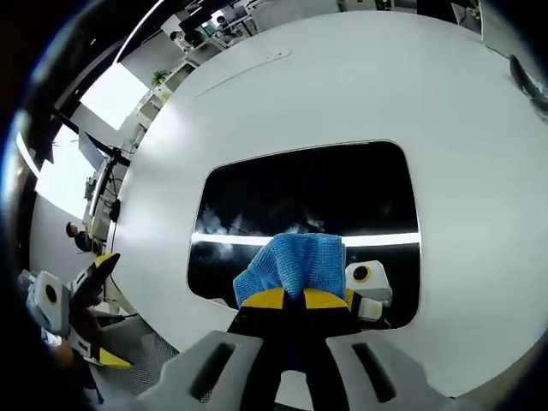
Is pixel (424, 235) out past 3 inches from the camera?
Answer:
yes
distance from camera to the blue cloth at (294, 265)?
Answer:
roughly 4.1 inches
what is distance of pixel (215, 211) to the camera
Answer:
roughly 7.7 inches
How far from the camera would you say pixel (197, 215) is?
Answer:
roughly 8.2 inches
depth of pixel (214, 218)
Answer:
roughly 7.6 inches
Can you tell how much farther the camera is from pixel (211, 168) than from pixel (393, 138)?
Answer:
roughly 3.6 inches
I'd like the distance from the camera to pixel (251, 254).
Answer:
roughly 6.2 inches
